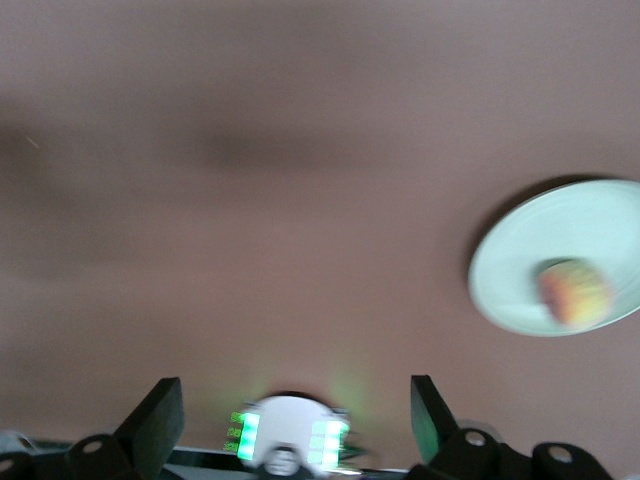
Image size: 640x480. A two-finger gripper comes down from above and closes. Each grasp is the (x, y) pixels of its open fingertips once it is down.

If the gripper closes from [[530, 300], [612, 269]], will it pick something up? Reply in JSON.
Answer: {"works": false, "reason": "slips"}

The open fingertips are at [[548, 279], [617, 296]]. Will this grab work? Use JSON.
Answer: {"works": true}

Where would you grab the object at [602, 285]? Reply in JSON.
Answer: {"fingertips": [[537, 313], [615, 282]]}

